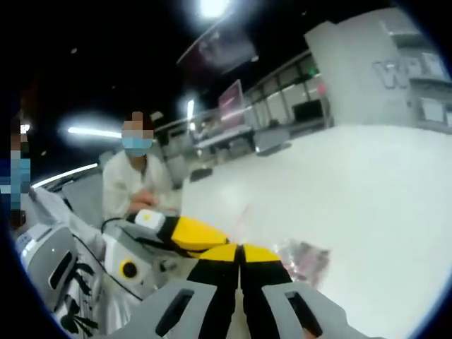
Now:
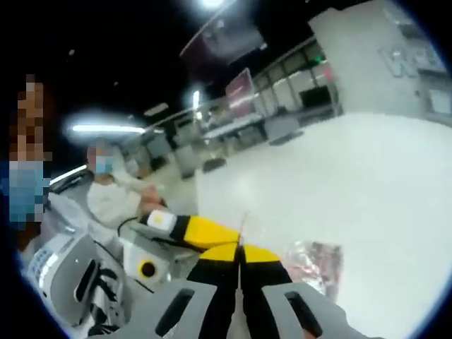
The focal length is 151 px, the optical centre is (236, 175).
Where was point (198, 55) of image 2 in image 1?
[194, 64]
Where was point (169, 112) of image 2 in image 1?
[164, 121]
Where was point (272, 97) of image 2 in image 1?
[265, 110]
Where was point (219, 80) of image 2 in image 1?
[213, 90]
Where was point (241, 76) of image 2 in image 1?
[233, 87]
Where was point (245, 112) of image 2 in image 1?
[235, 123]
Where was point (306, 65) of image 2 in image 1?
[299, 78]
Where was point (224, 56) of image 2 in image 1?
[218, 66]
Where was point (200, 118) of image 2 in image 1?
[193, 129]
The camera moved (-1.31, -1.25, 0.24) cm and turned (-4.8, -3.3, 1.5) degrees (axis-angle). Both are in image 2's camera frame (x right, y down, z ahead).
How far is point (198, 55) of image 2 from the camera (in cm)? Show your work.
Same point in image 1: (194, 64)
Lens distortion: too large to triangulate
Depth ≈ 66.2 cm
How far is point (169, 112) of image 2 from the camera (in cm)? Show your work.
Same point in image 1: (164, 121)
Lens distortion: too large to triangulate
Depth ≈ 397.1 cm
